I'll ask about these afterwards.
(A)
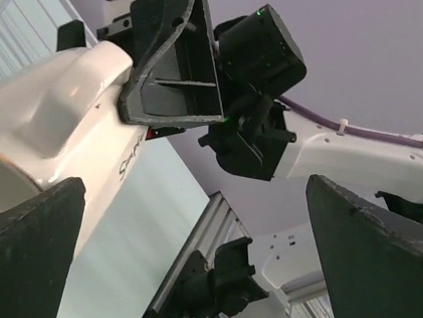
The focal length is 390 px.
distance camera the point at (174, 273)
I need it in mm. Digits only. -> 635
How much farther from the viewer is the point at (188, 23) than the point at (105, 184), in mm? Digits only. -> 66
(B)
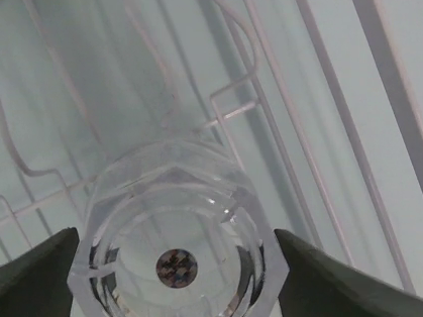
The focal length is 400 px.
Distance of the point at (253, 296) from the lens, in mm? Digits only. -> 120
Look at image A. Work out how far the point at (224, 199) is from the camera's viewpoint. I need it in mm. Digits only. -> 906
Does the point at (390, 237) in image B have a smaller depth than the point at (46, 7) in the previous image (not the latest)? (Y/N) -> Y.
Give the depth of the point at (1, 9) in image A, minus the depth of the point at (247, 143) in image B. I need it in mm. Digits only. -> 272
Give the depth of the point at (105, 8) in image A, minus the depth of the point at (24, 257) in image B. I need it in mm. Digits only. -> 205
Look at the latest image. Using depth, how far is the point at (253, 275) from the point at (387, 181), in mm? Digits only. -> 147
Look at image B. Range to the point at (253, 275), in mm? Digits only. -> 120
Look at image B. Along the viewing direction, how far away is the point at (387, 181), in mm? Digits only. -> 236
